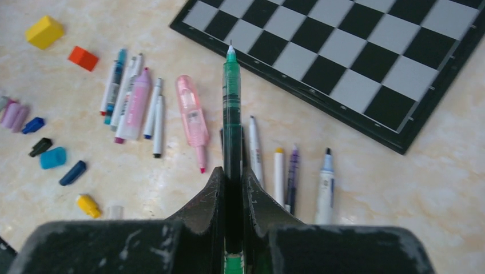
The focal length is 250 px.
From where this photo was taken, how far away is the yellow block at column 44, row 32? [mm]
Approximately 399 mm.
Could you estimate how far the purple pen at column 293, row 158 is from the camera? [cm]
The camera is 26.3 cm from the purple pen at column 293, row 158.
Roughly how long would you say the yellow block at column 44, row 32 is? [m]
0.055 m.
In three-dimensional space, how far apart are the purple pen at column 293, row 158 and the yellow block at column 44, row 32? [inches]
Somewhere around 17.5 in.
